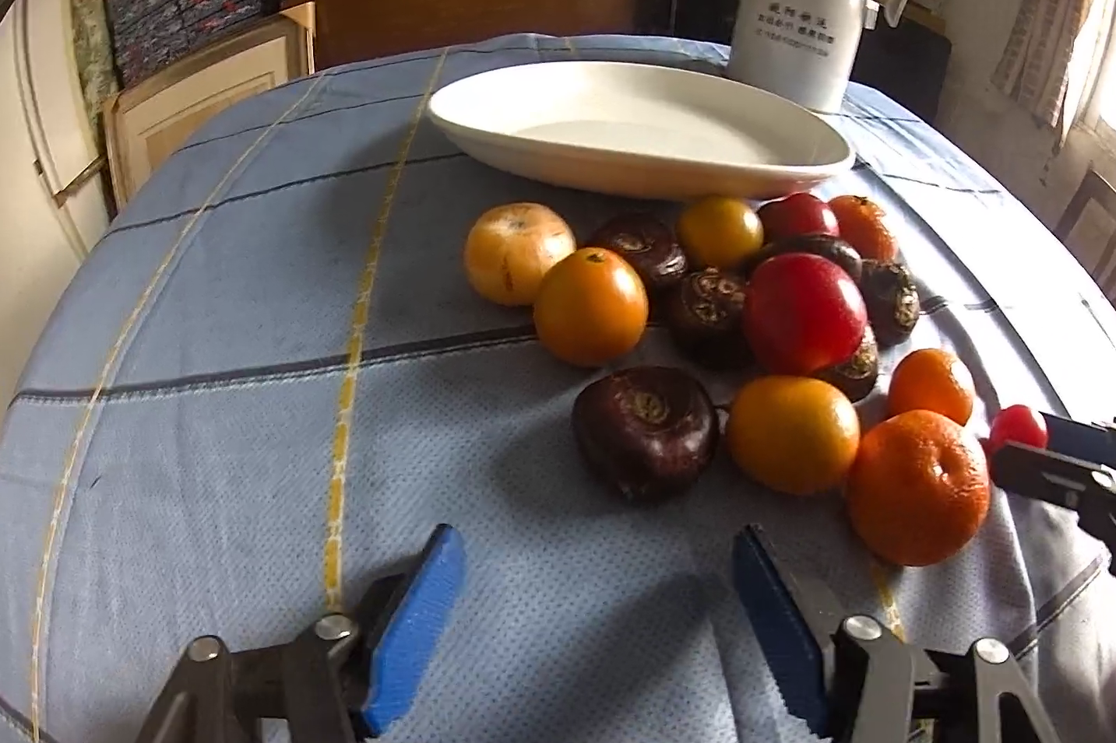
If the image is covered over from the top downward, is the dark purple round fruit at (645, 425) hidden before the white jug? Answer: No.
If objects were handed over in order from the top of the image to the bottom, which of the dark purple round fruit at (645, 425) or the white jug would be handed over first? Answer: The white jug.
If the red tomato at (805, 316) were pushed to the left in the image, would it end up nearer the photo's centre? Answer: Yes.
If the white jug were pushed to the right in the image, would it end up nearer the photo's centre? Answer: No.
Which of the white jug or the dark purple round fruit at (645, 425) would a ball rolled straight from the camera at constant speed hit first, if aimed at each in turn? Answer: The dark purple round fruit.
